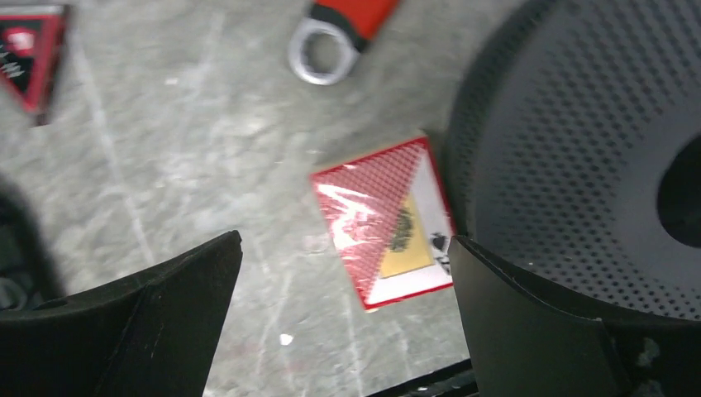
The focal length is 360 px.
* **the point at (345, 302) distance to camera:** 24.1 cm
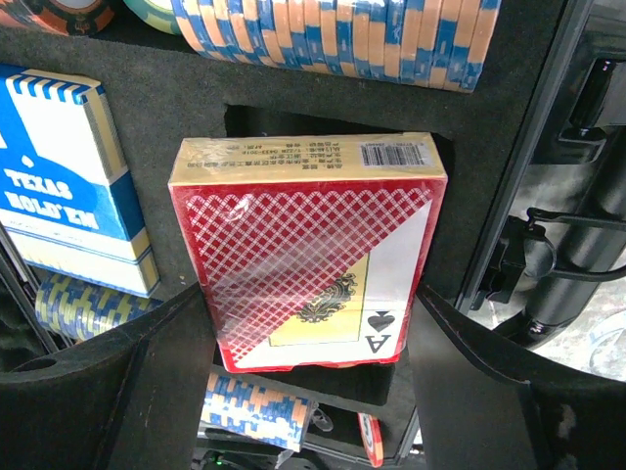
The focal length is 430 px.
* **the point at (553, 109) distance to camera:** 9.9 cm
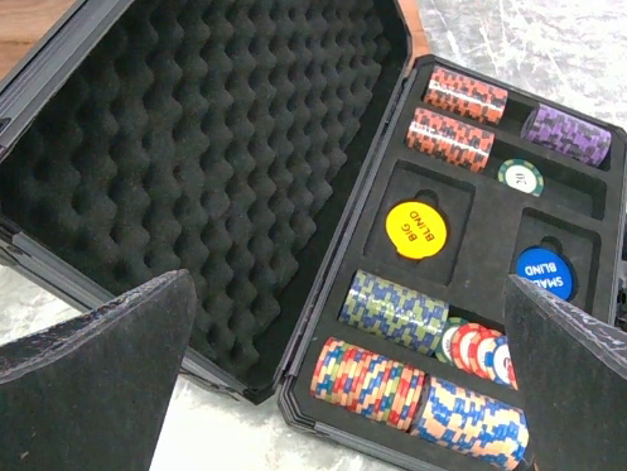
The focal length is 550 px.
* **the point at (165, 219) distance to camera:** 29.6 cm
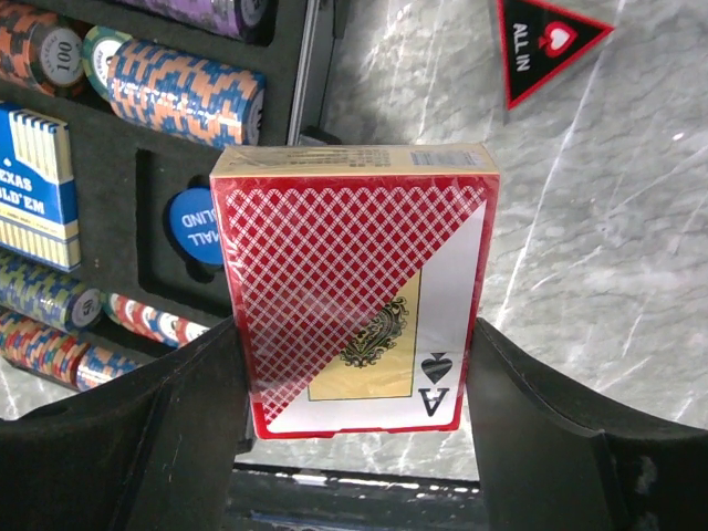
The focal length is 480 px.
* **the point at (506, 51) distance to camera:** 22.3 cm
